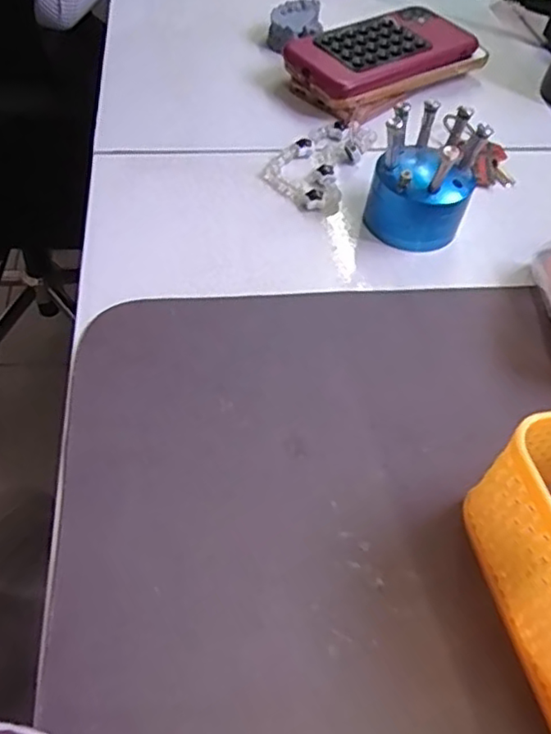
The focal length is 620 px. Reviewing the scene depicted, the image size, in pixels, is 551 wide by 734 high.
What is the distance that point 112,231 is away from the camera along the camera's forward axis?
37.2cm

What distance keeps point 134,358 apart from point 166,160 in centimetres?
18.0

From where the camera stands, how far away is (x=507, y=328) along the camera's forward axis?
346 mm

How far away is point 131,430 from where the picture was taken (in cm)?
28.7

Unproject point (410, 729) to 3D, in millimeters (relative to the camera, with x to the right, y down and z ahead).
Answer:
(47, 127, 223)

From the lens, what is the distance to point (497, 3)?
24.83 inches

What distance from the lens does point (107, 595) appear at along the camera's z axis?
0.783ft

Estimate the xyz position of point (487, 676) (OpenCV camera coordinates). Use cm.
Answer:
(7.7, 11.4, 23.7)

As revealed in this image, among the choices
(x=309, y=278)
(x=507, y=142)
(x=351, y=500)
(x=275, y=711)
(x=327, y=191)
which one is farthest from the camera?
(x=507, y=142)

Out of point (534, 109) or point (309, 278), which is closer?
point (309, 278)

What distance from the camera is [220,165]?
1.382ft

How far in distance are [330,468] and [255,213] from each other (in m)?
0.19

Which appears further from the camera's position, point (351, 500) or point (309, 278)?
point (309, 278)

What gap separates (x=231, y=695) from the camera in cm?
21.9

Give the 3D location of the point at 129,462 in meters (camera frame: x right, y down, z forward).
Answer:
(-0.067, 0.044, 0.277)

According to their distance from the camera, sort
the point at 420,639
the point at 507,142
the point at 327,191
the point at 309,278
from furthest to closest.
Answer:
the point at 507,142 → the point at 327,191 → the point at 309,278 → the point at 420,639

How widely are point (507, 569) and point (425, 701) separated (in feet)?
0.19

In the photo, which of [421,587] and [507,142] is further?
[507,142]

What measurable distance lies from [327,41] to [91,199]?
22.8cm

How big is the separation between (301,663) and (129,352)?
166mm

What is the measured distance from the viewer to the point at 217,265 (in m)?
0.36

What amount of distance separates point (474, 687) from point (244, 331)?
0.618 feet

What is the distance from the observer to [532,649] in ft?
0.76
